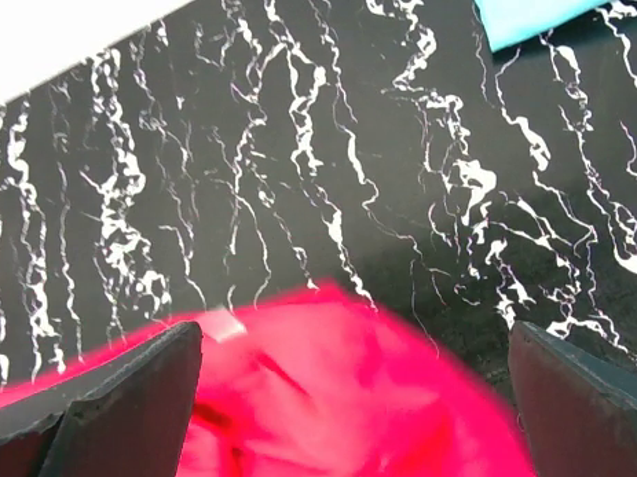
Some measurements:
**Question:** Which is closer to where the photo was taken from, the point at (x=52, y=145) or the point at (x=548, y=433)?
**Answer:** the point at (x=548, y=433)

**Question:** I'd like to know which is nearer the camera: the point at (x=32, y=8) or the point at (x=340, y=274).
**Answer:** the point at (x=340, y=274)

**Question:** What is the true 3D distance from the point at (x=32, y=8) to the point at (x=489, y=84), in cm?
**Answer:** about 48.5 cm

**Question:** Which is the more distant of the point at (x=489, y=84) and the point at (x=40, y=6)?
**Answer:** the point at (x=40, y=6)

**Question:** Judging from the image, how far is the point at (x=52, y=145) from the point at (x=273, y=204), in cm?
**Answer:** about 30.7 cm

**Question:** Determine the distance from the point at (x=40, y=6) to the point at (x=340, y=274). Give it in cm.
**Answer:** about 44.4 cm

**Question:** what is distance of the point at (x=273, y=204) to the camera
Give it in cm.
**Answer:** about 50.1 cm

